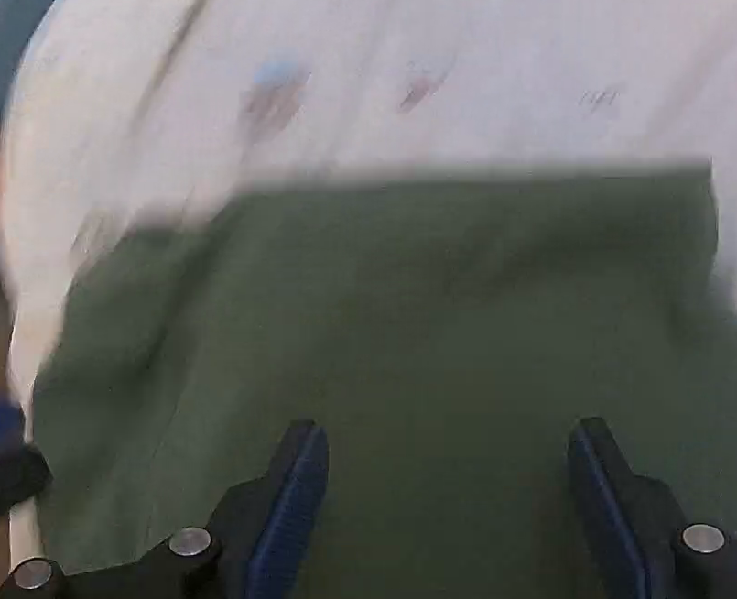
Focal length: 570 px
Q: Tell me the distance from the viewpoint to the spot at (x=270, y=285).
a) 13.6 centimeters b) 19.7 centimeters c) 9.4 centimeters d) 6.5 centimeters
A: b) 19.7 centimeters
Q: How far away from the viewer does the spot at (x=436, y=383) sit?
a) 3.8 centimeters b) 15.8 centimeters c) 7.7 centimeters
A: b) 15.8 centimeters
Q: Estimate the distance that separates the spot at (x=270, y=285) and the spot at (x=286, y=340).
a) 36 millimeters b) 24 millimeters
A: b) 24 millimeters
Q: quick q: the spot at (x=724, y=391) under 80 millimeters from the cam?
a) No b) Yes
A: a) No
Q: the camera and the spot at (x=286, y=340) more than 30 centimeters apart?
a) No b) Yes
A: a) No
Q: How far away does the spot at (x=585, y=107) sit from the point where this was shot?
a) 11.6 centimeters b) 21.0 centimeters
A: b) 21.0 centimeters
